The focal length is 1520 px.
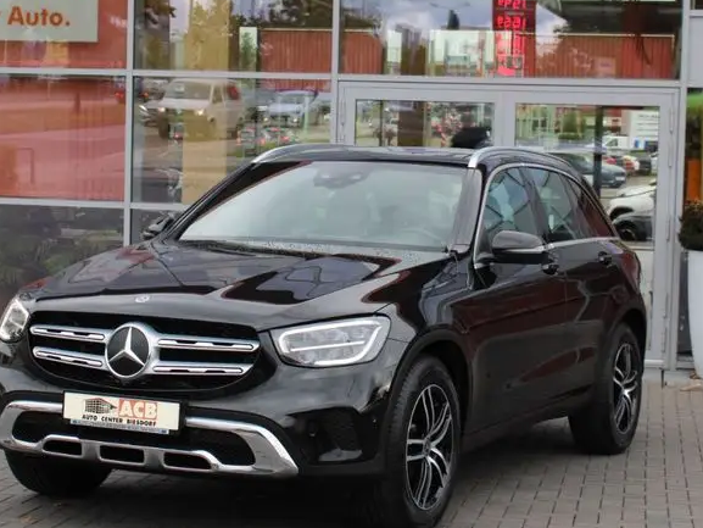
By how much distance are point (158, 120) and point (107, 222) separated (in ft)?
3.33

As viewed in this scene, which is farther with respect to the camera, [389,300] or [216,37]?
[216,37]

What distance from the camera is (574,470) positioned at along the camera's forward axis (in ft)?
28.4

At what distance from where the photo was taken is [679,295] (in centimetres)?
1267

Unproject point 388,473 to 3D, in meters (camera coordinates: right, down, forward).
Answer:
(0.15, 0.87, 6.36)

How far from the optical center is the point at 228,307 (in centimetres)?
635

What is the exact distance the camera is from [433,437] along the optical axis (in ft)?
22.1

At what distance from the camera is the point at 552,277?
8167mm

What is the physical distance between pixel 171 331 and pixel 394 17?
7.04 metres

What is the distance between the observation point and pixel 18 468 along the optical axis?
704 centimetres

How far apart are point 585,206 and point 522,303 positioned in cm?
176

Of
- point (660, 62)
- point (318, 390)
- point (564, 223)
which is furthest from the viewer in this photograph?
point (660, 62)

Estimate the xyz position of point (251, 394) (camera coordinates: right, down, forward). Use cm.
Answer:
(-41, 53, 619)

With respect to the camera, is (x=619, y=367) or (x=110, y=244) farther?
(x=110, y=244)

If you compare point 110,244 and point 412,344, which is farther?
point 110,244

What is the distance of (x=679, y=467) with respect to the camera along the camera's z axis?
29.0 feet

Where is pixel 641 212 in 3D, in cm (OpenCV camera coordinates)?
(241, -43, 1267)

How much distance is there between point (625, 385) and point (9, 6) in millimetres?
6954

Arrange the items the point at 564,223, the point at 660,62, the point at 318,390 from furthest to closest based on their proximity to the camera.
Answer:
1. the point at 660,62
2. the point at 564,223
3. the point at 318,390

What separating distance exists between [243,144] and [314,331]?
22.9 ft

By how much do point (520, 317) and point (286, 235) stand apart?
125 cm

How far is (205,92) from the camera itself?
13130mm

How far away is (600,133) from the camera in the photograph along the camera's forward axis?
41.6ft
